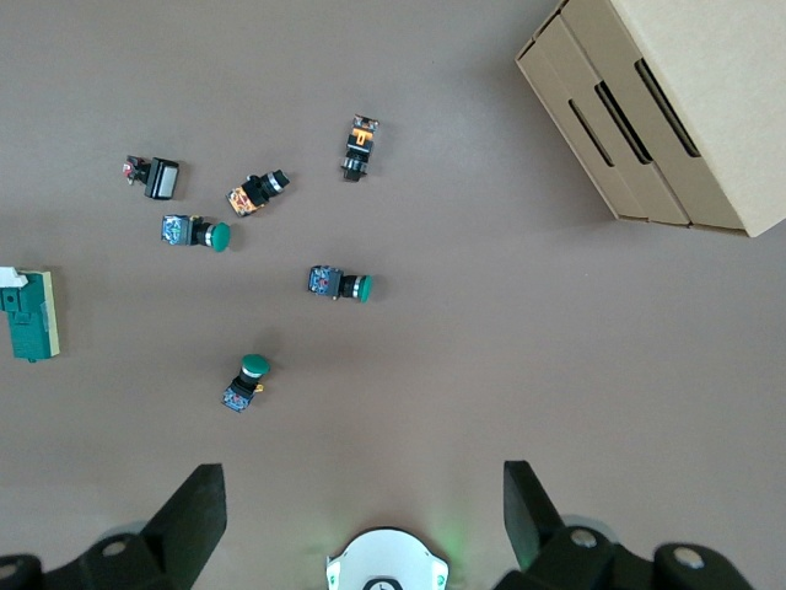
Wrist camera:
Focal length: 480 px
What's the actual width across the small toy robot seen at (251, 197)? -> 1.5 inches
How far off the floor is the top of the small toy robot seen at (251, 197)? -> 1.0 inches
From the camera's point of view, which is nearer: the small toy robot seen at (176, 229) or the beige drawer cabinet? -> the beige drawer cabinet
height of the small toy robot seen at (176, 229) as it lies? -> 1.2 inches
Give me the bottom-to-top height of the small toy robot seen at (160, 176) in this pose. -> 1.3 inches
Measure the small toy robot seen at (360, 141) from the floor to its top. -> 1.3 inches
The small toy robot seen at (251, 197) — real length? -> 3.0 inches
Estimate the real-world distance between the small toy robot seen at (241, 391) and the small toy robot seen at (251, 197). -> 10.4 inches
